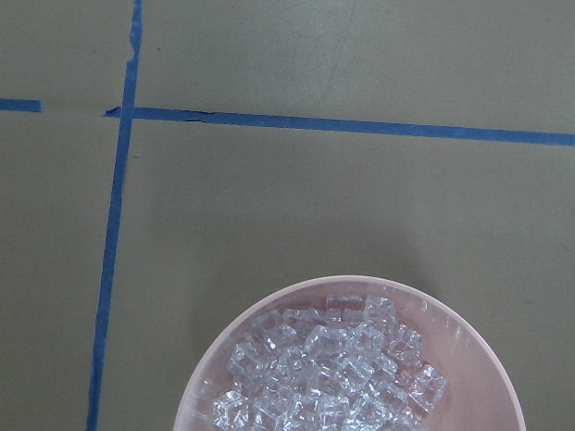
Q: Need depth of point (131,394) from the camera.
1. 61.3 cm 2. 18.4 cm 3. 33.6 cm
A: 3
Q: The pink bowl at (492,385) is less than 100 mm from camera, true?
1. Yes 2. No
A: 2
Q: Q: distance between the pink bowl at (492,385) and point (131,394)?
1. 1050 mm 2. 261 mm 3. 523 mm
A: 2
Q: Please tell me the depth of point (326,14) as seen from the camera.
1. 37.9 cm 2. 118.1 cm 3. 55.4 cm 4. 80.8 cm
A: 1
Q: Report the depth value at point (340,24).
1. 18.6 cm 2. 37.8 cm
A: 2
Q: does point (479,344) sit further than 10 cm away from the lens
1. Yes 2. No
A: 1
